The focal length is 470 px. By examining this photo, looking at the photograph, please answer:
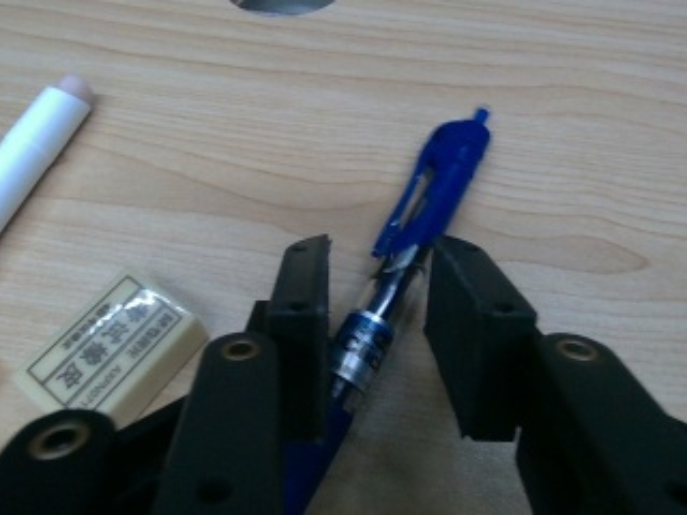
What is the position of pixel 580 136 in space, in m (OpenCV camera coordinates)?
(0.071, -0.037, 0.141)

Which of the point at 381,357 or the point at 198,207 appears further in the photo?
the point at 198,207

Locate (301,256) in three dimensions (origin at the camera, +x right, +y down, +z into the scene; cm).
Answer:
(-0.8, 0.0, 8.9)

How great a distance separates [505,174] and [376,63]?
59mm

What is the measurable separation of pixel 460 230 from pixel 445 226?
0.40 inches

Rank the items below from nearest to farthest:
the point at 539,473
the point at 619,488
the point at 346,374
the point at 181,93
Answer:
1. the point at 619,488
2. the point at 539,473
3. the point at 346,374
4. the point at 181,93

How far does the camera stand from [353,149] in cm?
13.8

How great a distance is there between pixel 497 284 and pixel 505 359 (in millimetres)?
13

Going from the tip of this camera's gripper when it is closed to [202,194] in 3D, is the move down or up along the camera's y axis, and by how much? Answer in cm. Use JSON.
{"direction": "up", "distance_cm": 2.4}

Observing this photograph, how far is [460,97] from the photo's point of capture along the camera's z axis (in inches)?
5.86

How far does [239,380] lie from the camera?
0.201 feet

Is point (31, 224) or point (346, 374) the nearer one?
point (346, 374)

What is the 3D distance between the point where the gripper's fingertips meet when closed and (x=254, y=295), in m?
0.03

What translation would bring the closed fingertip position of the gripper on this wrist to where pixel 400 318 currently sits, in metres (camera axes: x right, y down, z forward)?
(0.006, 0.007, -0.013)

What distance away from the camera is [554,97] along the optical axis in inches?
5.87

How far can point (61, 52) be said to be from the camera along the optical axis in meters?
0.16

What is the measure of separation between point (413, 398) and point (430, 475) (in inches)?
0.62

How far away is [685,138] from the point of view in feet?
0.46

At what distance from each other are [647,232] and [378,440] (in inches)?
3.52

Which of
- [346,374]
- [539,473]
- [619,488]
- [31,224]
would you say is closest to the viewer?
[619,488]

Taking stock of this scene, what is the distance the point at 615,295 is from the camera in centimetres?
11.5

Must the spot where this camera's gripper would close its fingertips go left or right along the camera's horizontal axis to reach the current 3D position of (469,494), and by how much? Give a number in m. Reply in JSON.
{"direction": "right", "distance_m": 0.019}

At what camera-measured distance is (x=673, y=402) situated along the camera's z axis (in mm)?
103

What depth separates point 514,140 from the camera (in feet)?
0.46

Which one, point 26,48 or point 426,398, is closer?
point 426,398

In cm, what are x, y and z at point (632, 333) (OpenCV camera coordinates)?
(6.8, 1.8, 11.0)

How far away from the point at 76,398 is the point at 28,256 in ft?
0.17
